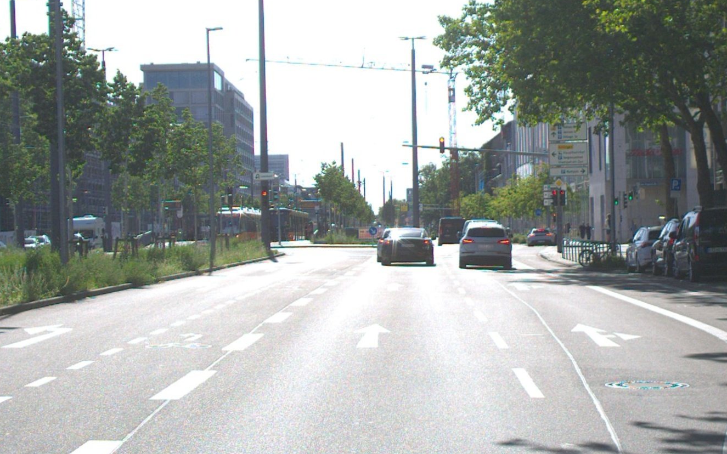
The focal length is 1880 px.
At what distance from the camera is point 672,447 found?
498 inches

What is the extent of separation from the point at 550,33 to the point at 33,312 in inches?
1326

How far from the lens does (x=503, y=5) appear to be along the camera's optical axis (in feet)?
225

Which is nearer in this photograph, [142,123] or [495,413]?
[495,413]

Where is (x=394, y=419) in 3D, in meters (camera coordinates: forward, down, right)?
(14.27, 1.46, 0.24)

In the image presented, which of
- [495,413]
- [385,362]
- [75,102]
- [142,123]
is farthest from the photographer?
[142,123]

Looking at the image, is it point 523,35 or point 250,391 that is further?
point 523,35

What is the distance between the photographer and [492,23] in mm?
76365

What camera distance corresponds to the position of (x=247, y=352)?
21.2 m

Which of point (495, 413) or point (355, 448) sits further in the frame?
point (495, 413)

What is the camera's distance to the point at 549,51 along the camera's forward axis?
6029 cm

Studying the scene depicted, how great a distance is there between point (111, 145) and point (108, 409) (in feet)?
94.7

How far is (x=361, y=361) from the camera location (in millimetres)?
19969

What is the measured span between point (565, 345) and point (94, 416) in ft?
29.0

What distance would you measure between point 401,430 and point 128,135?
40.6 m

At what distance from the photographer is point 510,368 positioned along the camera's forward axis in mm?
19006

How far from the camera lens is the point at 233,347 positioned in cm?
2220

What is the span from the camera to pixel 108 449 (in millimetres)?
12630

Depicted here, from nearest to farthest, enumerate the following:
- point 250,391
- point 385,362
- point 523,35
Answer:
point 250,391 → point 385,362 → point 523,35

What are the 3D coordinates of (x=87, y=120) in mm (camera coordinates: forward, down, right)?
(43126, -2424, -6312)

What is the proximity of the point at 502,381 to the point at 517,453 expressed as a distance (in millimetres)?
5102

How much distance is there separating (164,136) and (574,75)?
17.3 m

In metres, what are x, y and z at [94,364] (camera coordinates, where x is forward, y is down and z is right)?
(19.36, 1.41, -2.77)
